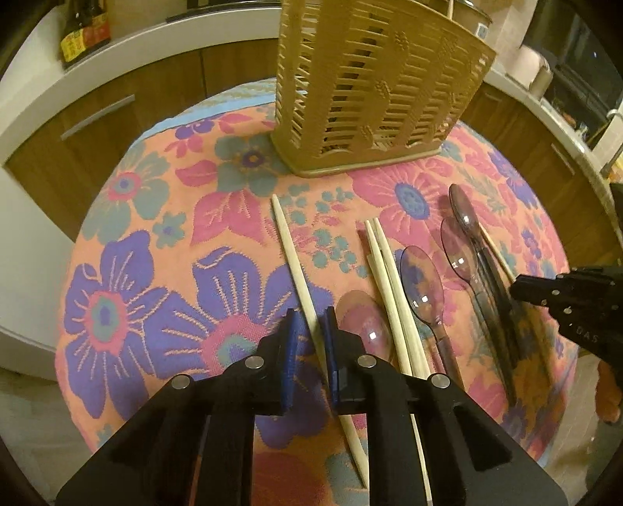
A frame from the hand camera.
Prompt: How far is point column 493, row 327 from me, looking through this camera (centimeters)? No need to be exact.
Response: 14 cm

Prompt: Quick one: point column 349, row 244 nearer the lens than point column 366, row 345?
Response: no

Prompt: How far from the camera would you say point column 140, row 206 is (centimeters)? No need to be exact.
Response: 15 cm

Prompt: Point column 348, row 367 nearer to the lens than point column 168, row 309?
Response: yes

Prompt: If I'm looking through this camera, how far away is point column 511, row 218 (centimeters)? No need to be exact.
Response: 21 cm

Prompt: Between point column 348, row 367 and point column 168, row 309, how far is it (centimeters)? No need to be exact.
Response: 11 cm

